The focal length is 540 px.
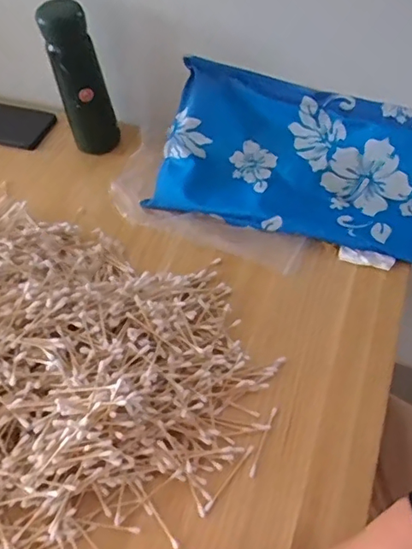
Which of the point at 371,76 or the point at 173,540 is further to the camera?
the point at 371,76

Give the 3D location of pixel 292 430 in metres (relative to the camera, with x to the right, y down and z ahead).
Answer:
(0.079, 0.143, 0.485)

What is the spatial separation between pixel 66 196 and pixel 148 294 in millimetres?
204

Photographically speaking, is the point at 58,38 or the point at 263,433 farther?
the point at 58,38

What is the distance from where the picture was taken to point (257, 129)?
61.5cm

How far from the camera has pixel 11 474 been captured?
1.506 ft

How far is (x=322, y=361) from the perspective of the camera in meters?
0.519

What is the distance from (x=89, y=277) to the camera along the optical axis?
0.582m

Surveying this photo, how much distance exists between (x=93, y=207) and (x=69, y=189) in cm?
4.7

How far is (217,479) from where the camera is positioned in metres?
0.464

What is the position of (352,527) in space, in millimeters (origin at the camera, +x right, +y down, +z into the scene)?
(123, 213, 442)

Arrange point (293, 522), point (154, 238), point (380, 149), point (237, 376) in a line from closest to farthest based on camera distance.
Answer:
point (293, 522) < point (237, 376) < point (380, 149) < point (154, 238)

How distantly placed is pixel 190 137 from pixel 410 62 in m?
0.259

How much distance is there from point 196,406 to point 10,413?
6.23 inches

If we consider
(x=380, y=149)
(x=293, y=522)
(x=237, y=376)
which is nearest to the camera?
(x=293, y=522)

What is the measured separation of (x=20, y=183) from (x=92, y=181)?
9.5cm

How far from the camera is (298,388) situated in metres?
0.505

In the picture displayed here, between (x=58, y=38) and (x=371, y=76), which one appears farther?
(x=58, y=38)

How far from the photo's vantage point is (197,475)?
47.2 cm

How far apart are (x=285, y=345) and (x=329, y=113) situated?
262mm

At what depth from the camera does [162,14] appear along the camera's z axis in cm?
61.9

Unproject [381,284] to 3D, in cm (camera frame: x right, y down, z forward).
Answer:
(18.3, 1.1, 54.6)

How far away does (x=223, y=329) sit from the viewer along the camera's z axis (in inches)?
21.27
